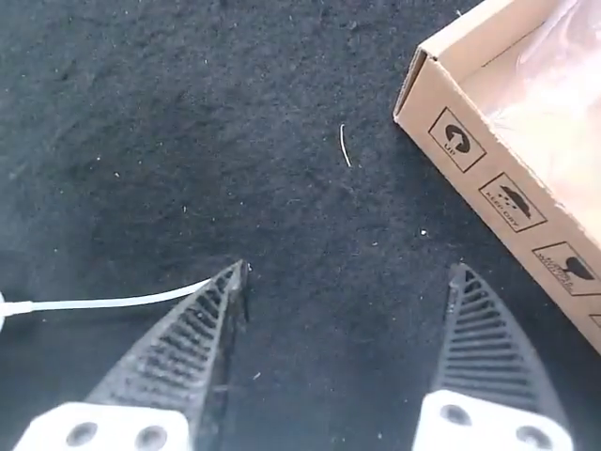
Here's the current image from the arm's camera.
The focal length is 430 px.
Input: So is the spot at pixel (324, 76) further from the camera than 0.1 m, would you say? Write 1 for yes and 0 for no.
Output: 1
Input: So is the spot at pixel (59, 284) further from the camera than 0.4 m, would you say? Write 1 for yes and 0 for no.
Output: 0
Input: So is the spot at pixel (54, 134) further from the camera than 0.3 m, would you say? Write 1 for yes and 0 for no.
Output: 0
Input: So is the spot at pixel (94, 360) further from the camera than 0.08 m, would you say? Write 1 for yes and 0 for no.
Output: 1
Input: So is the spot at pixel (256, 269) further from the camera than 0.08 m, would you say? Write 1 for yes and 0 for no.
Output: 1
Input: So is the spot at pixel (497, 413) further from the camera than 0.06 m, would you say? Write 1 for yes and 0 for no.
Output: 1
